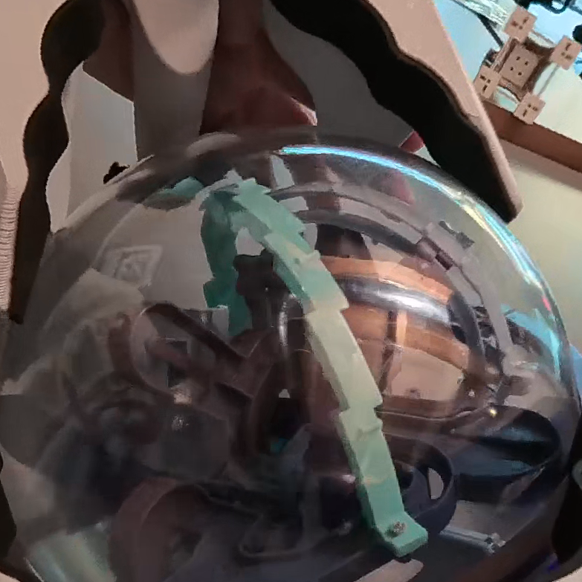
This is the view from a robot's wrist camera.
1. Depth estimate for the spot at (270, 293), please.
11.9 cm
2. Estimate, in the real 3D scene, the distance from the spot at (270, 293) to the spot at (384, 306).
2.3 cm
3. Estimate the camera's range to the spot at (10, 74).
14.4 cm
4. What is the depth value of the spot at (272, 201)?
13.3 cm
